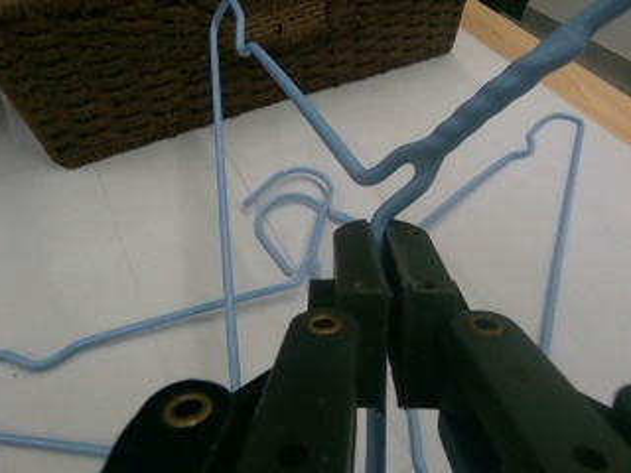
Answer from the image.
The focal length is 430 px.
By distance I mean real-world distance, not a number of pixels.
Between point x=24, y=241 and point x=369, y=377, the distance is eleven inches.
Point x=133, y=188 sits twelve inches from the camera.
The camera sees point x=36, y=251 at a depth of eleven inches.
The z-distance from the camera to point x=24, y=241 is eleven inches.
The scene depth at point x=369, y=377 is three inches.
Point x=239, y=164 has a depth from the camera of thirteen inches.
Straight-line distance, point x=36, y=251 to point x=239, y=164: six inches.
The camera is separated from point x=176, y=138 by fourteen inches.
